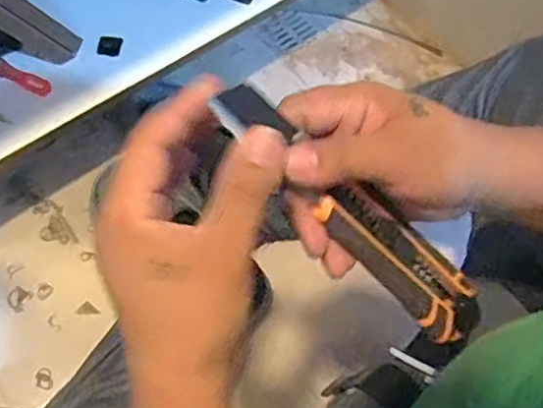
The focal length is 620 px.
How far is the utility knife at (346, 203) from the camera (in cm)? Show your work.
Edges: (227, 88), (469, 334)
Actual size parallel to the image plane ~ 19.8 cm
Size in pixels = sqrt((469 - 227)**2 + (334 - 88)**2) = 345 px
Depth = focal length * actual size / size in pixels = 620 * 19.8 / 345 = 35.6 cm
